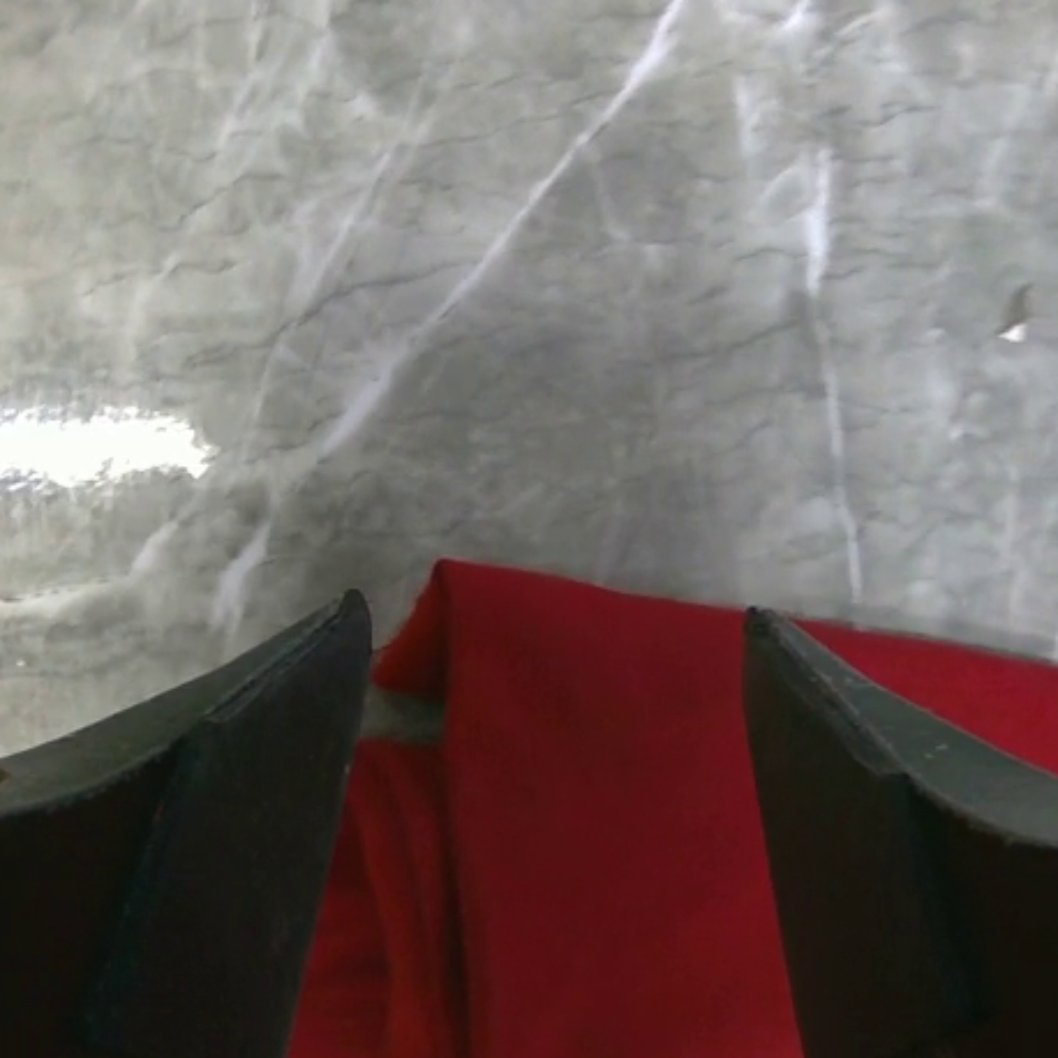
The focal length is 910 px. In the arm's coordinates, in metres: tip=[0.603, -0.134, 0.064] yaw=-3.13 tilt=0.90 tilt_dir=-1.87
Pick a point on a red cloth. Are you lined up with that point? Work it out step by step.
Red cloth: pixel (550, 897)
Spot straight below the gripper: (519, 606)
Offset right in the picture ~ 0.004 m
Offset up in the picture ~ -0.054 m
Picture right, in the arm's axes = (cos(yaw), sin(yaw)) = (cos(-3.13), sin(-3.13)) = (-1.000, -0.012)
Picture up, in the arm's axes = (-sin(yaw), cos(yaw)) = (0.012, -1.000)
Move = offset right * picture right + offset up * picture up = 0.004 * (-1.000, -0.012) + (-0.054) * (0.012, -1.000) = (-0.005, 0.054) m
Goal = tip + move = (0.603, -0.134) + (-0.005, 0.054) = (0.598, -0.080) m
Distance to move = sqrt((-0.005)**2 + 0.054**2) = 0.054 m
Lined up (within 0.02 m)? 0.054 >= 0.02, so no
